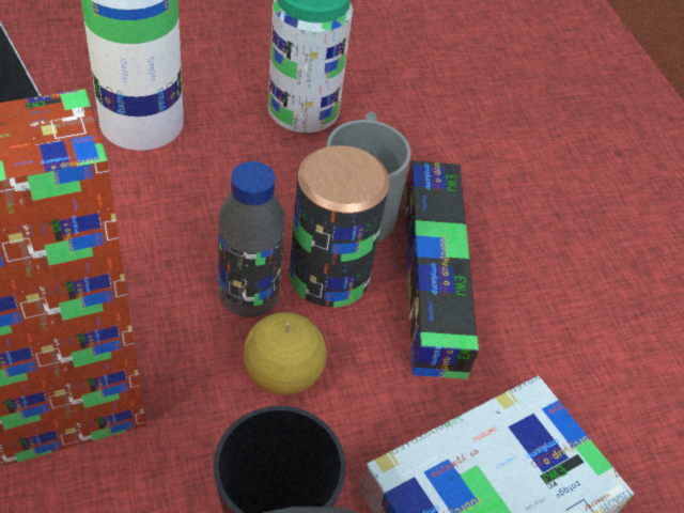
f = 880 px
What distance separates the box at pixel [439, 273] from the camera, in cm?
Approx. 68.6 cm.
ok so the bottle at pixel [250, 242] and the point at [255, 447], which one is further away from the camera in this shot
The bottle at pixel [250, 242].
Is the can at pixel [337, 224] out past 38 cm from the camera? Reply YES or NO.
YES.
